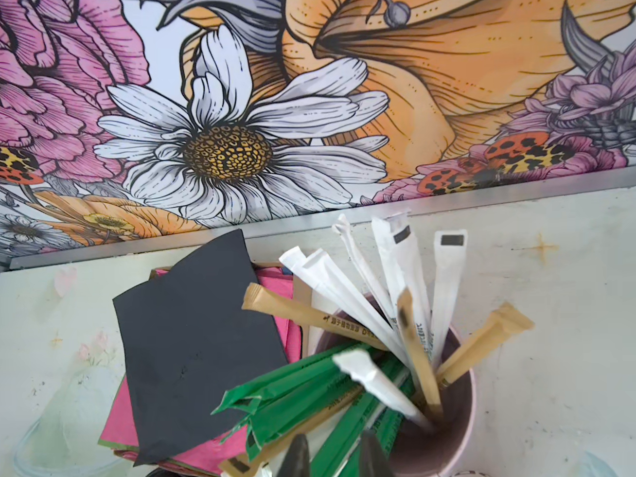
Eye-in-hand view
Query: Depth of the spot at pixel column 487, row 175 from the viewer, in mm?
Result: Its depth is about 356 mm.
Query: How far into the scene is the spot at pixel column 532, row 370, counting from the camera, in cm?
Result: That's 29.3 cm.
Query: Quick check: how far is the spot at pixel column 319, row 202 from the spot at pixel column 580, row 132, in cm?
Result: 27.7 cm
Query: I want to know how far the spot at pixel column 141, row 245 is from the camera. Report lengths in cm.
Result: 55.1 cm.
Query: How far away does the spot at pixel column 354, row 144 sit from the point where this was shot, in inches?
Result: It's about 12.6 in away.
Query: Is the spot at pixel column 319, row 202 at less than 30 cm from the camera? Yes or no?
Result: No
